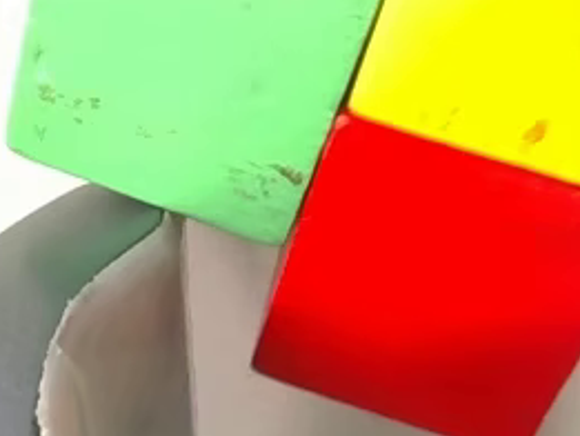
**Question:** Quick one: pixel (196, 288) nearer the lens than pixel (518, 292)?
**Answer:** no

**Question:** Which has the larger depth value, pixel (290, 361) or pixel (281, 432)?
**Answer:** Pixel (281, 432) is more distant.

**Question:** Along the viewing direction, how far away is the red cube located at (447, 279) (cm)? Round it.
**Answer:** 11 cm or so.

